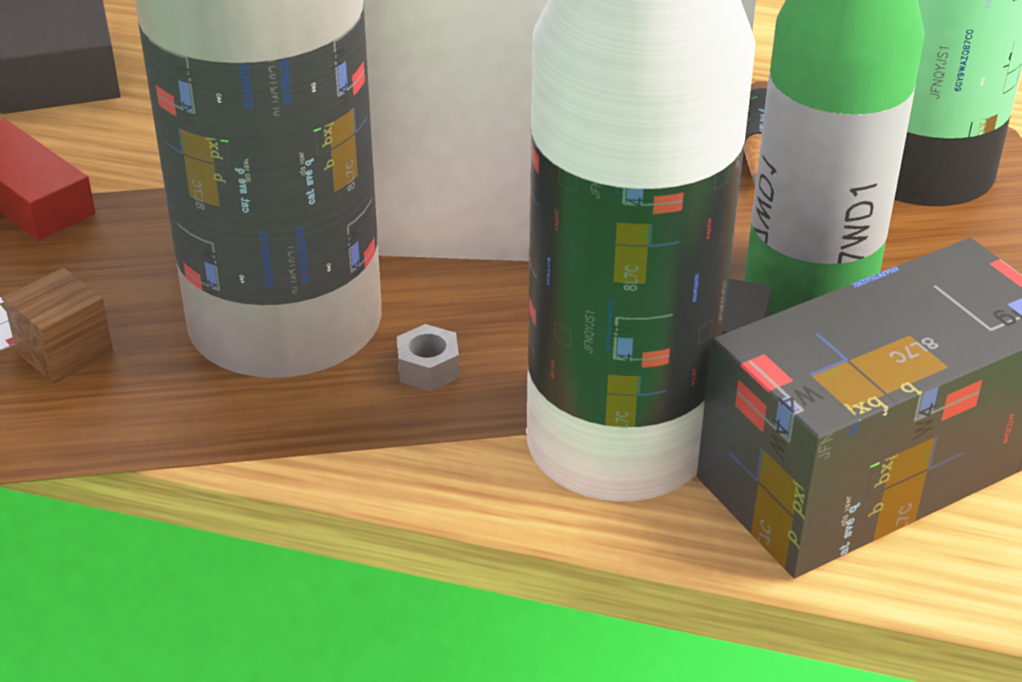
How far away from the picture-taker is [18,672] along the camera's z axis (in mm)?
1349

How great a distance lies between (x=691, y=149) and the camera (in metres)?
0.541

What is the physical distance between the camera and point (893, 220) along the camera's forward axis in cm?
79.2

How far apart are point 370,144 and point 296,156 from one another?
0.049 meters

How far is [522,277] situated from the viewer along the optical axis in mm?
756

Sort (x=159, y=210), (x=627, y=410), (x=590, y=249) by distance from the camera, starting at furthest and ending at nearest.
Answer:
(x=159, y=210) > (x=627, y=410) > (x=590, y=249)

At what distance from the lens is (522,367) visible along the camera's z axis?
27.79 inches

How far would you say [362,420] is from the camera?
679 mm

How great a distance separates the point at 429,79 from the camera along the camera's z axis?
0.705 m

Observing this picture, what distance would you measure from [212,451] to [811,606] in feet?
0.815

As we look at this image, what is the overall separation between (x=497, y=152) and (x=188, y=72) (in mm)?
167

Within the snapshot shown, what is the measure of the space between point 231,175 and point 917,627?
31.2 cm

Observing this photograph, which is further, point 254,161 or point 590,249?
point 254,161

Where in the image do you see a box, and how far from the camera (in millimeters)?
(867, 406), 577 millimeters

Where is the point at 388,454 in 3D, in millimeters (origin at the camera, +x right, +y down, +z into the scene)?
(-50, 47, 664)

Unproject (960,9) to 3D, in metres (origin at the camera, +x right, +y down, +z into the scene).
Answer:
(0.204, -0.150, 0.733)

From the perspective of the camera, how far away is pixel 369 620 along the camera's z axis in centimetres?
139.4

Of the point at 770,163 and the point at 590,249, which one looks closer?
the point at 590,249
